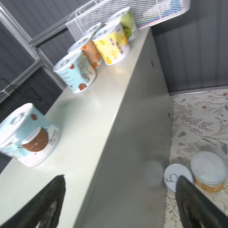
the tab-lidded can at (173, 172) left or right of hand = Right.
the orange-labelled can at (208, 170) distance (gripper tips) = 332 millimetres.
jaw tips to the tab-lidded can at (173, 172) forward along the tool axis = 198 millimetres.
